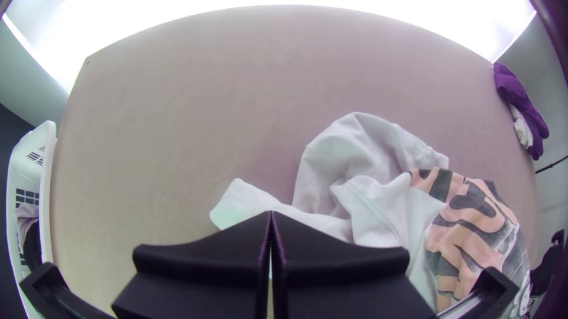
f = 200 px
Is the t-shirt near x=361, y=147 nearer the camera than pixel x=412, y=81, or is it the reverse?
The t-shirt near x=361, y=147 is closest.
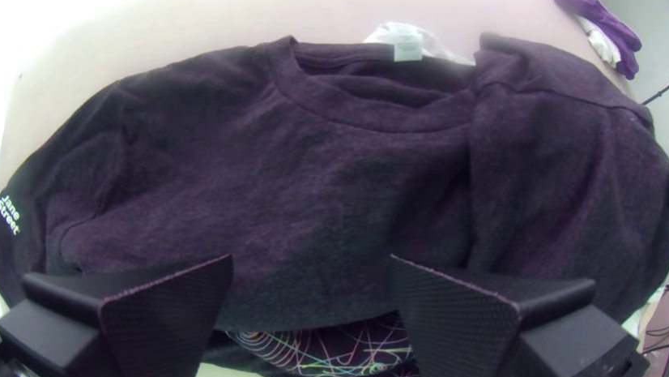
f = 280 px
Is pixel x=406, y=19 nearer the camera than pixel x=232, y=318, or is it the reverse?
Pixel x=232, y=318 is closest.
